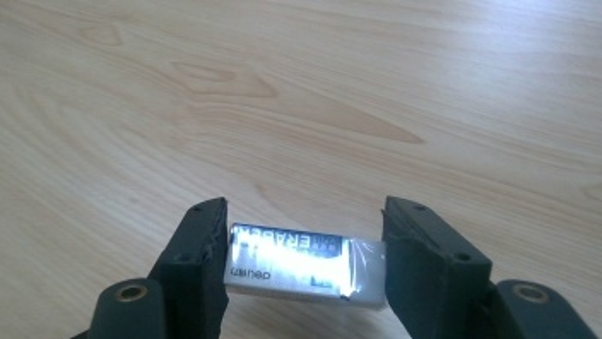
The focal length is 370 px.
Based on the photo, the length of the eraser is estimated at 4 centimetres.
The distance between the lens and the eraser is 9 centimetres.
